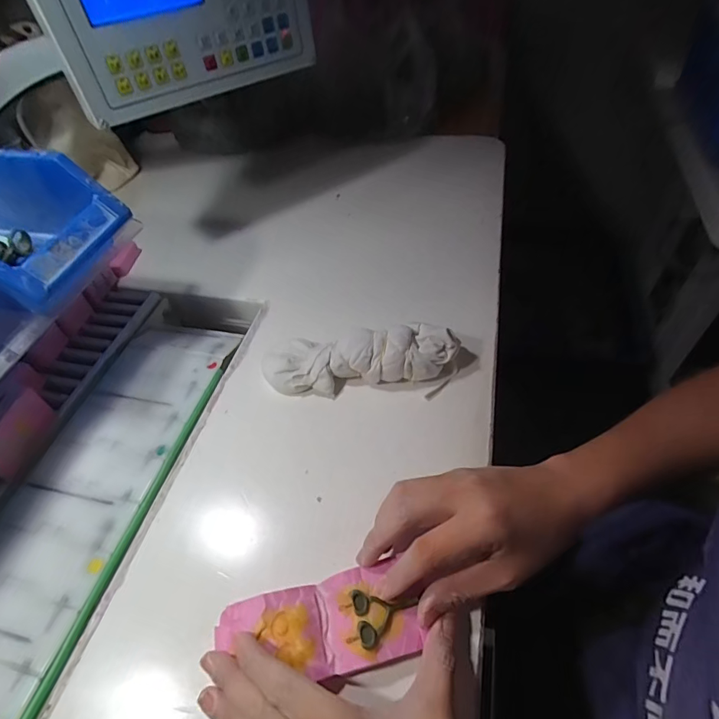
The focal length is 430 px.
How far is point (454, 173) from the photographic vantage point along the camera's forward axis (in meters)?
0.710

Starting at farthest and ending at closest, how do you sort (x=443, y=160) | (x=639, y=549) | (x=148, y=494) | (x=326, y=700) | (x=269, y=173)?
(x=269, y=173), (x=443, y=160), (x=639, y=549), (x=148, y=494), (x=326, y=700)

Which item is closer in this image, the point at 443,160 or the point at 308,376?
the point at 308,376

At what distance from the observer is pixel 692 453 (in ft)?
1.020

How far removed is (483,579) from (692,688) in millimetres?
118

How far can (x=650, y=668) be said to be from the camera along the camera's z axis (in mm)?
285

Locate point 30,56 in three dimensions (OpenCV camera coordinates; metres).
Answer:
(-0.377, -0.347, 0.497)

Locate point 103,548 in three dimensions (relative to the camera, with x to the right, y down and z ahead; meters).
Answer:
(-0.193, 0.142, 0.326)

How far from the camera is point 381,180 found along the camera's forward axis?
0.666 m

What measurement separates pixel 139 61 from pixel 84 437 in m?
0.351

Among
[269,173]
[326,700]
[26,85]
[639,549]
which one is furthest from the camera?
[269,173]

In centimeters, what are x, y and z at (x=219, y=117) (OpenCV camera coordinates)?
(-22.5, -39.1, 69.9)

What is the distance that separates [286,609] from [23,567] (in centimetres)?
20.6

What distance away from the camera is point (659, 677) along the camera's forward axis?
0.895 feet

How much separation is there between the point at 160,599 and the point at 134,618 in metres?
0.045

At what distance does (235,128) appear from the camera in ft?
2.406

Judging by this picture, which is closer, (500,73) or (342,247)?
(342,247)

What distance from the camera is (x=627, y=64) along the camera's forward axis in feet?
2.607

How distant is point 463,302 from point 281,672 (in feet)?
1.744

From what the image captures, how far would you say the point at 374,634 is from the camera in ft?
0.877

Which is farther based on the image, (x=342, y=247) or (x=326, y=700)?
(x=342, y=247)

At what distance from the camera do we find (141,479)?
358 millimetres

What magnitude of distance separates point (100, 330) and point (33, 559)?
0.254m
